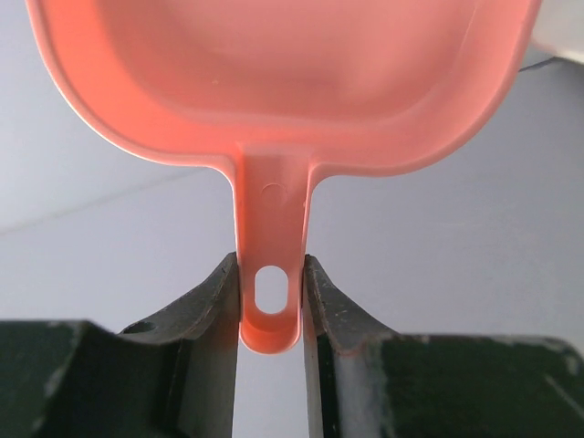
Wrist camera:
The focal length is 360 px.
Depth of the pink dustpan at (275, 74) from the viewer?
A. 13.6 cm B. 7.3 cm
A.
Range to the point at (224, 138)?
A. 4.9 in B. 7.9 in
A.
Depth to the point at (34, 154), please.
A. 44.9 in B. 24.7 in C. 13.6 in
C.
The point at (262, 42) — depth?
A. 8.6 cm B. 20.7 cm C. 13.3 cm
C.
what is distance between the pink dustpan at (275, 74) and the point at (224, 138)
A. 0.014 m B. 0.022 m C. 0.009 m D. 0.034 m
D.
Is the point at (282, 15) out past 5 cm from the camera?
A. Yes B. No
A.
